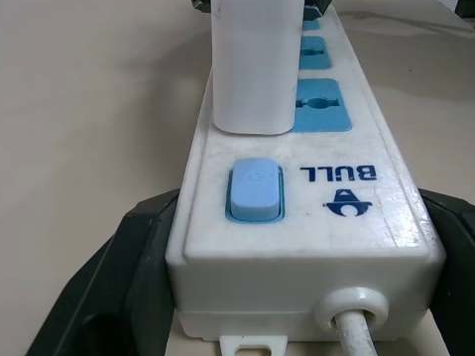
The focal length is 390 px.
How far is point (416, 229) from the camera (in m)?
0.081
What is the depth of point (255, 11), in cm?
8.6
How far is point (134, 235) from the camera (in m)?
0.074
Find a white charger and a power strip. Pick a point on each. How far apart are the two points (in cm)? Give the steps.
White charger: at (254, 36), depth ≈ 9.0 cm
Power strip: at (356, 185), depth ≈ 9.2 cm
Difference in the image plane ≈ 4.2 cm
Depth difference = 9.2 - 9.0 = 0.2 cm
Total distance = √(difference in the image plane² + depth difference²) = √(4.2² + 0.2²) = 4.2 cm
